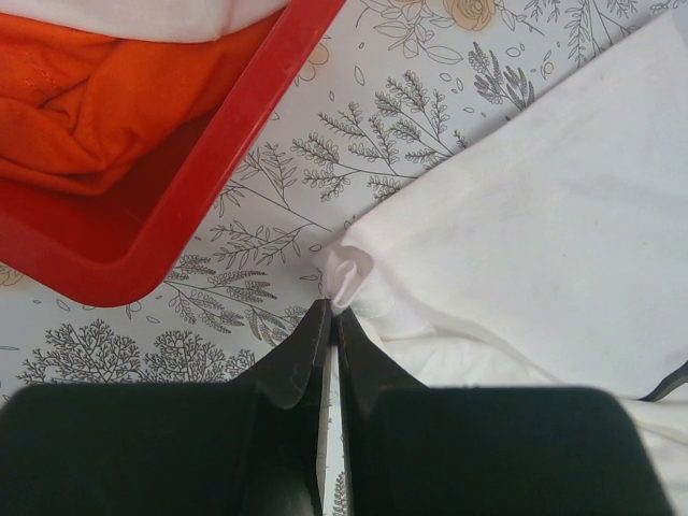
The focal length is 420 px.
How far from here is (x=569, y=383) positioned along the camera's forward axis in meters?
0.258

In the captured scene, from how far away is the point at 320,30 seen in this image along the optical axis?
13.2 centimetres

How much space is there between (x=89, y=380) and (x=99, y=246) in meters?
0.099

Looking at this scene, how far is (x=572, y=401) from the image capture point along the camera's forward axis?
0.108 feet

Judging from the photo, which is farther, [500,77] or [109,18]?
[500,77]

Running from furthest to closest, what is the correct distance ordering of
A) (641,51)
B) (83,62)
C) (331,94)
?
(641,51) → (331,94) → (83,62)

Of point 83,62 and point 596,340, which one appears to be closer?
point 83,62

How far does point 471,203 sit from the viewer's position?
0.229 metres

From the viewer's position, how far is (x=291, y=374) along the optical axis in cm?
8.3

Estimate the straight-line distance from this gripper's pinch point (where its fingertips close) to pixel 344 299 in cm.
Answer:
0.7

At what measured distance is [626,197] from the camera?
249mm

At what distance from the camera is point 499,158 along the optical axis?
0.753 feet

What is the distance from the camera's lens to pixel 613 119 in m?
0.244

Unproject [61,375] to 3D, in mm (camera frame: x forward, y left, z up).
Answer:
(203, 134, -55)

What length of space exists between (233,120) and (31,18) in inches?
3.41

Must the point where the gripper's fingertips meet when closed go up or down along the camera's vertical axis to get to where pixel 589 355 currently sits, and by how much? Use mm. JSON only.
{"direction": "down", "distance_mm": 40}

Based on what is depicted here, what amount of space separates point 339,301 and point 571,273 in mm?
170

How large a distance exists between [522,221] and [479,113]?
0.065 meters

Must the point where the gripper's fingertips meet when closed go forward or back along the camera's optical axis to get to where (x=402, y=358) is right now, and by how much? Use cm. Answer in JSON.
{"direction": "forward", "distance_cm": 7.6}

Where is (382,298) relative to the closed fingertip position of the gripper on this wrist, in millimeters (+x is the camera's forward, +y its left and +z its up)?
(64, -25, 0)

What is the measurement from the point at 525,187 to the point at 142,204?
200 mm

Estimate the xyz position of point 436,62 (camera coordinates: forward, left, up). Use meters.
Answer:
(0.219, -0.053, 0.104)

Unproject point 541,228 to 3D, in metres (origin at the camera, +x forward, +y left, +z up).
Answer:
(0.239, -0.117, 0.019)

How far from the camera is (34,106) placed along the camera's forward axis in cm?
15.3

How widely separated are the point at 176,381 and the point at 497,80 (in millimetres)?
233

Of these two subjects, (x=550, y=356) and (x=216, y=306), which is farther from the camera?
(x=550, y=356)

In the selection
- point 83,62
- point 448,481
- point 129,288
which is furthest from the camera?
point 83,62
